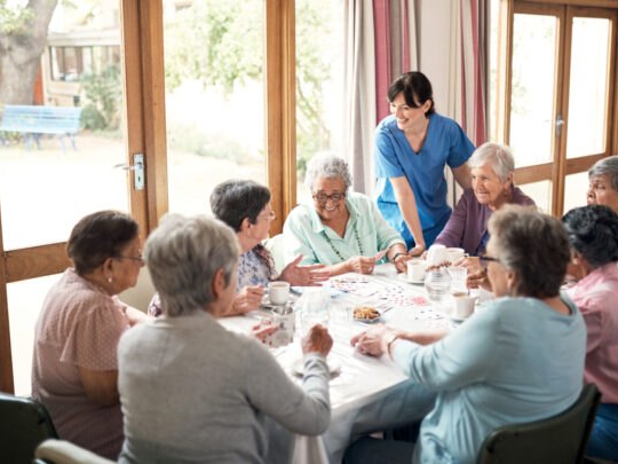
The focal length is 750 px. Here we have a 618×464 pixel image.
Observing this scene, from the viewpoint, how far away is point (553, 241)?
175 centimetres

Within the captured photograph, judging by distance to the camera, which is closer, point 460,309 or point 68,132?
point 460,309

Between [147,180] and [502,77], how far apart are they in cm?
348

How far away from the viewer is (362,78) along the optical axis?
4608mm

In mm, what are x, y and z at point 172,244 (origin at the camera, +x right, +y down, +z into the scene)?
(-297, 27, 1645)

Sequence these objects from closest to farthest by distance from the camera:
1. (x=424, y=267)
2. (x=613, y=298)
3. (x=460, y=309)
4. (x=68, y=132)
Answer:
1. (x=613, y=298)
2. (x=460, y=309)
3. (x=424, y=267)
4. (x=68, y=132)

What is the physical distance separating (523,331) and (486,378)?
142 mm

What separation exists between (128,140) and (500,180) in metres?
1.75

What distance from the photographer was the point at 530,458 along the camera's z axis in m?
1.71

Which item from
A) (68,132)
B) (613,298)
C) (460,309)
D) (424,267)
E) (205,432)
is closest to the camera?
(205,432)

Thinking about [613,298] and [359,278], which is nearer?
[613,298]

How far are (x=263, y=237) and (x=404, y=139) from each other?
53.4 inches

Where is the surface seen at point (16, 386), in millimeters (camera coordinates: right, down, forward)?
(-1303, 689, 3408)

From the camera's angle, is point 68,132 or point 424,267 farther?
point 68,132

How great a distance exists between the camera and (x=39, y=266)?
3.38m

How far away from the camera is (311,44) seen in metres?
4.42

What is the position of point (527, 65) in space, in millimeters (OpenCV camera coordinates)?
(1848, -1407, 6300)

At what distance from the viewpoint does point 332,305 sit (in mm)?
2600

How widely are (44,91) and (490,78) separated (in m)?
3.49

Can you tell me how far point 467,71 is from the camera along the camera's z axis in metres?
5.37

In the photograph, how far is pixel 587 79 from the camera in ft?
23.4

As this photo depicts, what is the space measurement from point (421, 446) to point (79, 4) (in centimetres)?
251

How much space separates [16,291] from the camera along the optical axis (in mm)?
3337
